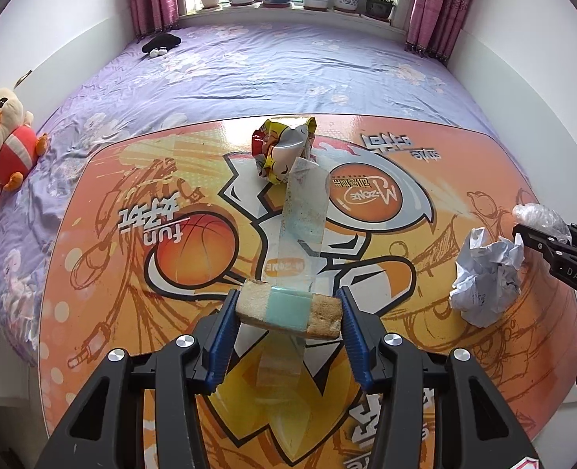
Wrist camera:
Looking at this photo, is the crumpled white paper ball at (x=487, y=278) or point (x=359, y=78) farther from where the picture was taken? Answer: point (x=359, y=78)
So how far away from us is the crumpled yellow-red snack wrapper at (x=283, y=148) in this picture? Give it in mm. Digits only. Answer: 163
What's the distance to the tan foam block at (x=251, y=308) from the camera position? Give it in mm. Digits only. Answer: 103
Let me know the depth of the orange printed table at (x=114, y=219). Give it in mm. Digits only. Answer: 158
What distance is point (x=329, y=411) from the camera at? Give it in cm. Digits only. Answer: 10.2
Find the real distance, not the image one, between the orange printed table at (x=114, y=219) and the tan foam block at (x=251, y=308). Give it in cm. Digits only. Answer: 14.3
